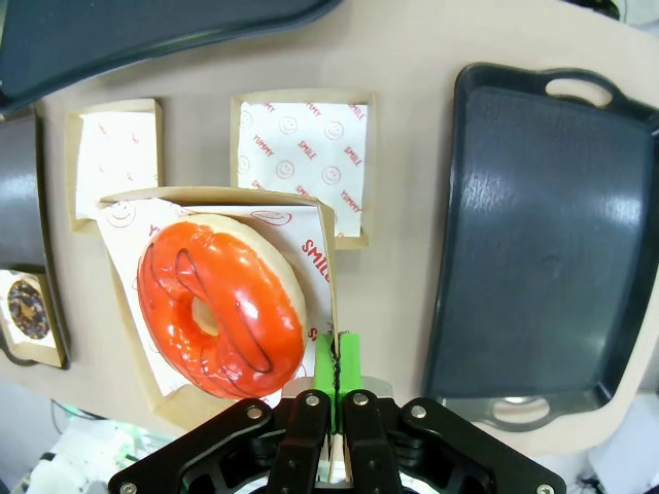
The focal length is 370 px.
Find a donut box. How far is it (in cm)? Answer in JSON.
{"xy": [303, 143], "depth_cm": 35.0}
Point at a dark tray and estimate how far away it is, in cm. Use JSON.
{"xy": [550, 259], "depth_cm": 35.7}
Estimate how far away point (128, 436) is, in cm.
67.2
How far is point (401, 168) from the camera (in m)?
0.351
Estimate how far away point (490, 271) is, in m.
0.366
